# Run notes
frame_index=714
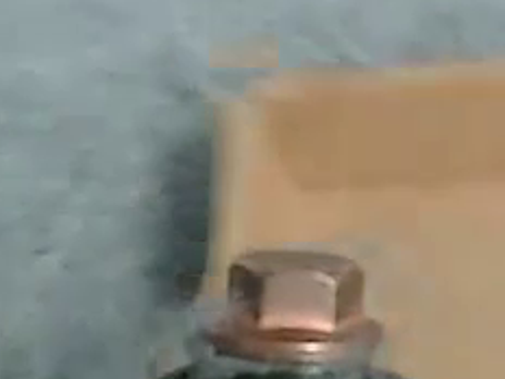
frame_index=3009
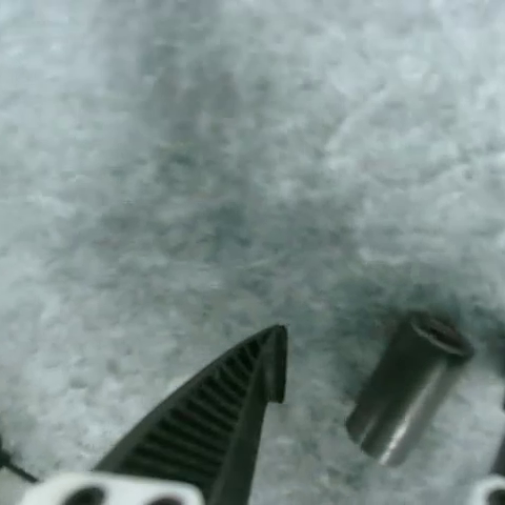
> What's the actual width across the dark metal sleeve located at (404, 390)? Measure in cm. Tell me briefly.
roughly 1.7 cm
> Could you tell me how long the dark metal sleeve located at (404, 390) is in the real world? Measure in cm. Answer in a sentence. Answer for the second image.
It measures roughly 3.8 cm.
